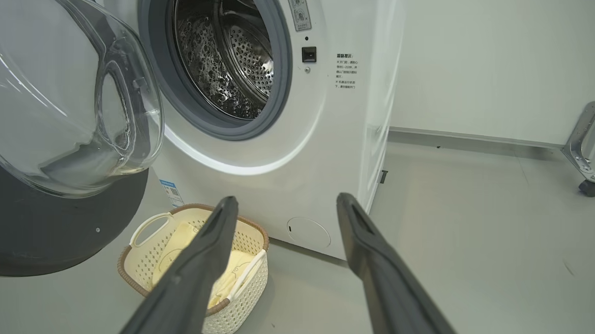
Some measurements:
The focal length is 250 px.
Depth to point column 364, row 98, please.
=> About 364 mm.
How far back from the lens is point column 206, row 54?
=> About 584 mm.
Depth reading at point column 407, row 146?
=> About 1043 mm.
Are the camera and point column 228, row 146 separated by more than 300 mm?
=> Yes.
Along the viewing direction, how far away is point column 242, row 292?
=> About 438 mm.
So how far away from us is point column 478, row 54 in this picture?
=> About 813 mm.
